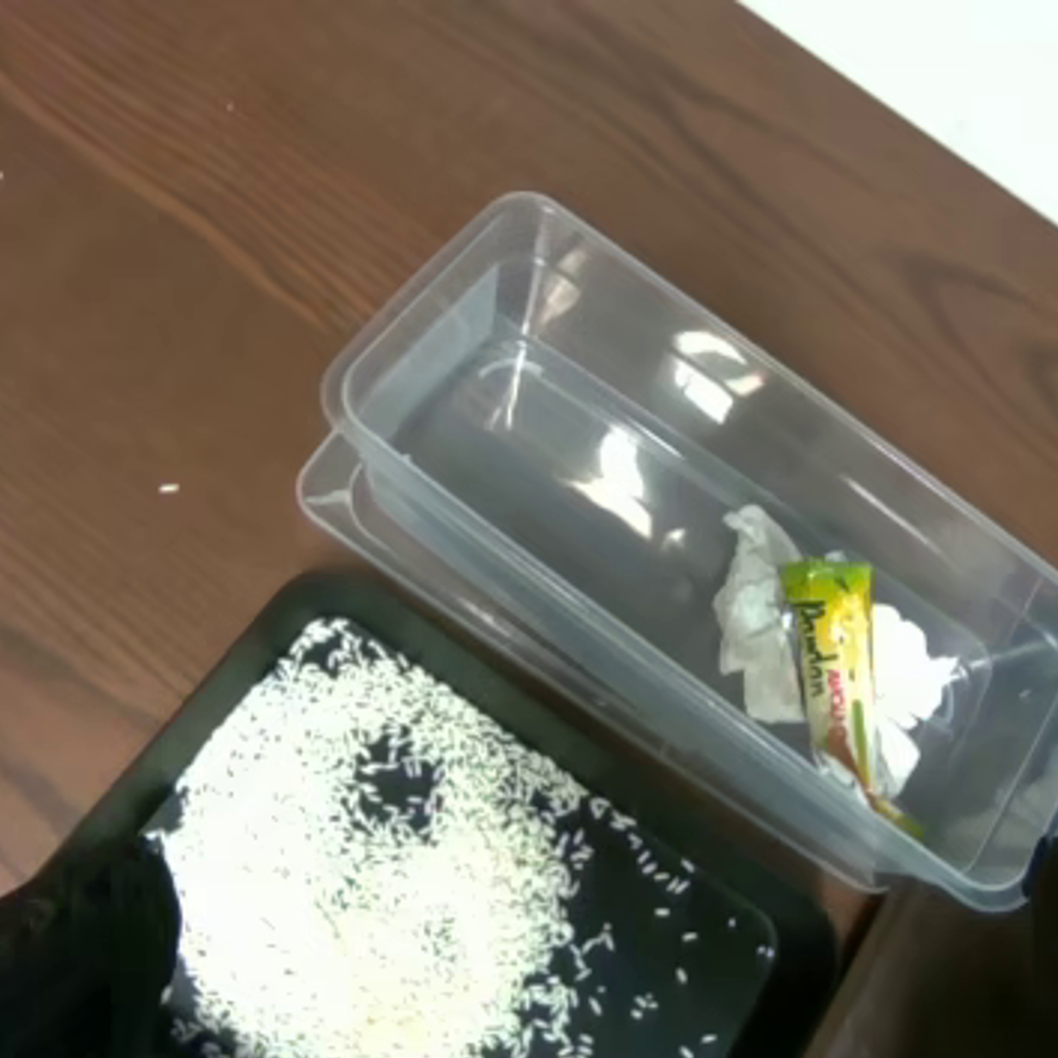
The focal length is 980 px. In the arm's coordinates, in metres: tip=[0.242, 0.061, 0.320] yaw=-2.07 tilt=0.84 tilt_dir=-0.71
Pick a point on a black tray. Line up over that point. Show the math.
Black tray: at (778, 987)
Where the gripper would land: (402, 899)
Offset right in the image ≈ 0.159 m
Offset up in the image ≈ -0.034 m
Image right, in the arm's axes = (cos(yaw), sin(yaw)) = (cos(-2.07), sin(-2.07)) = (-0.479, -0.878)
Image up, in the arm's axes = (-sin(yaw), cos(yaw)) = (0.878, -0.479)
Move = offset right · image right + offset up · image up = 0.159 · (-0.479, -0.878) + (-0.034) · (0.878, -0.479) = (-0.106, -0.123) m
Goal = tip + move = (0.242, 0.061) + (-0.106, -0.123) = (0.136, -0.062) m
Distance to move = √((-0.106)² + (-0.123)²) = 0.162 m
Already lined up (within 0.02 m)? 0.162 ≥ 0.02, so no
